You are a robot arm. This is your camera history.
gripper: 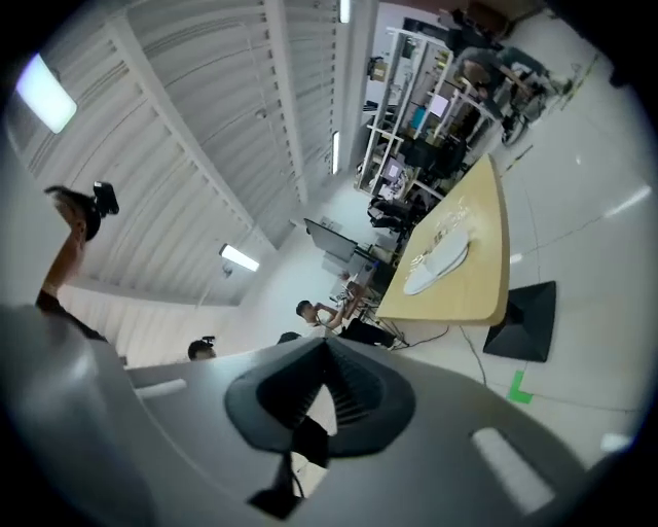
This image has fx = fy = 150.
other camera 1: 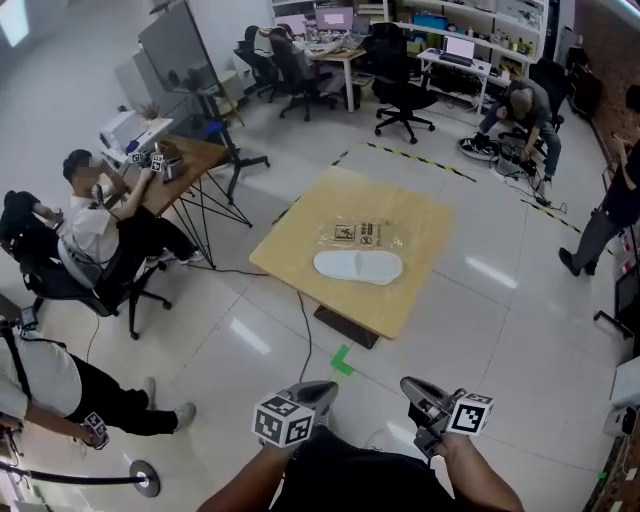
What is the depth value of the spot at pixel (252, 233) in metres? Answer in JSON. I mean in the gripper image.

{"estimate_m": 2.93}

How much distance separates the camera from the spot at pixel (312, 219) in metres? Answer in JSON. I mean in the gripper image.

{"estimate_m": 3.92}

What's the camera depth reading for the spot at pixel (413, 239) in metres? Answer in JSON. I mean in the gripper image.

{"estimate_m": 0.80}

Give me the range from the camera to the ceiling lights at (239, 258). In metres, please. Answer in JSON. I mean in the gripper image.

{"estimate_m": 2.28}

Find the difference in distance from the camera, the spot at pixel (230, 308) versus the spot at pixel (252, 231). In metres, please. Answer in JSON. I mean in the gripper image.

{"estimate_m": 0.86}

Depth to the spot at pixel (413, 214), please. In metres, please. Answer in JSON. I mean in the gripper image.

{"estimate_m": 2.56}

